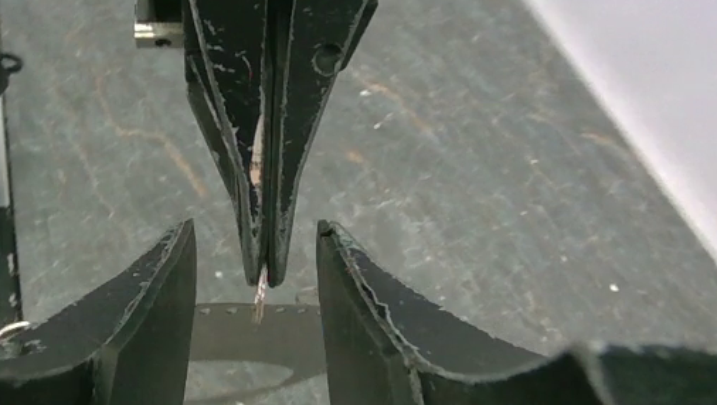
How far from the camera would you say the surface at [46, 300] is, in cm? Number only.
45.8
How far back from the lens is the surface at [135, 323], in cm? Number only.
8.2
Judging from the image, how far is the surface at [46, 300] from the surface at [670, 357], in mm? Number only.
502
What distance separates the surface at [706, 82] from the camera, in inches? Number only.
29.4
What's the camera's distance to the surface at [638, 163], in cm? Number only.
78.7
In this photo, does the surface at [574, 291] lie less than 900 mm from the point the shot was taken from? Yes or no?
yes
